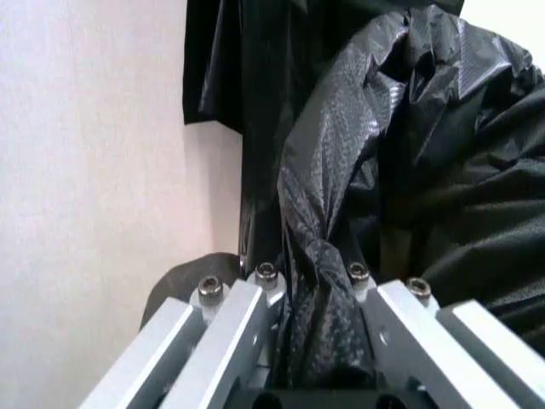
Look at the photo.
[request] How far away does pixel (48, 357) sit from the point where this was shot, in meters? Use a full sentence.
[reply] The picture puts pixel (48, 357) at a depth of 0.315 m.
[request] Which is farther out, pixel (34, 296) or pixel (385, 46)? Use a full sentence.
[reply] Between pixel (34, 296) and pixel (385, 46), the greater distance from the camera belongs to pixel (34, 296).
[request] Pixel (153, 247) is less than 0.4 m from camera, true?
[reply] yes
